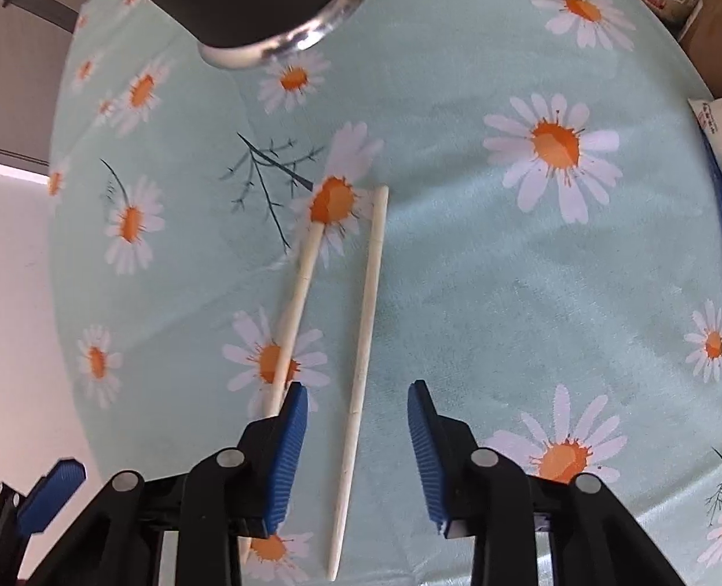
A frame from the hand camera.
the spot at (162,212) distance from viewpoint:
178 mm
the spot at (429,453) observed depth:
84 mm
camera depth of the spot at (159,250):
177 mm
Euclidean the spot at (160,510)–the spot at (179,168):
177 mm
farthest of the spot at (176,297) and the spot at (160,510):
the spot at (176,297)
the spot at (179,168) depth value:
176 mm
